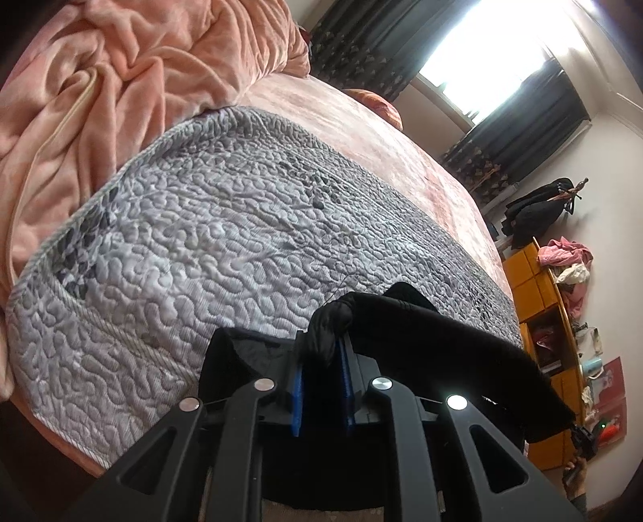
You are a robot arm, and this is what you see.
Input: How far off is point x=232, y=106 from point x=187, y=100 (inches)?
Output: Straight line: 6 inches.
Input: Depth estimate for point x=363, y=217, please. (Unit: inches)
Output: Somewhere near 20 inches.
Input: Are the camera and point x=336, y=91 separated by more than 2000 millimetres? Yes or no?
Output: no
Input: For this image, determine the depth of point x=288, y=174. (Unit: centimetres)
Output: Depth: 45 centimetres.
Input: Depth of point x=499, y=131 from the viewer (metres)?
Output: 2.13 metres, roughly.
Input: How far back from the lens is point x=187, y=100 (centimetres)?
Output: Point x=187, y=100 sits about 26 centimetres away.
